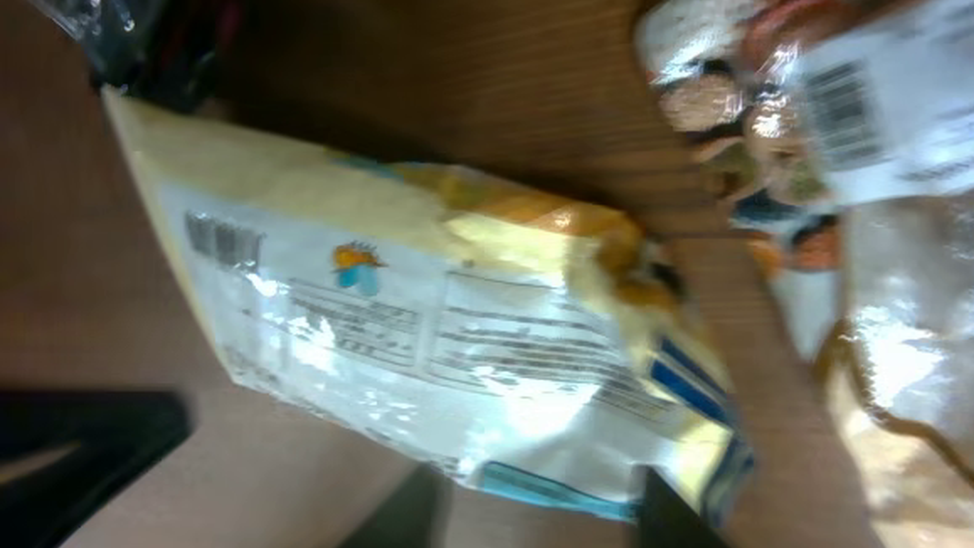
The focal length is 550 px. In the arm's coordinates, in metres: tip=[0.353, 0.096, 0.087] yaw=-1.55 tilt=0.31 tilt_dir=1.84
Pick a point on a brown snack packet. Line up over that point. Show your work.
Brown snack packet: at (959, 326)
Where the gripper would land: (612, 291)
Error right in the picture ≈ 0.089 m
Error up in the picture ≈ 0.002 m
Picture right, in the arm's axes = (cos(yaw), sin(yaw)) = (cos(-1.55), sin(-1.55)) = (0.021, -1.000)
Picture up, in the arm's axes = (-sin(yaw), cos(yaw)) = (1.000, 0.021)
Move = error right * picture right + error up * picture up = 0.089 * (0.021, -1.000) + 0.002 * (1.000, 0.021) = (0.004, -0.089) m
Goal = tip + move = (0.353, 0.096) + (0.004, -0.089) = (0.357, 0.007) m
Length of the move = sqrt(0.004^2 + (-0.089)^2) = 0.089 m
Lined up before the move (within 0.02 m)? 0.089 >= 0.02, so no
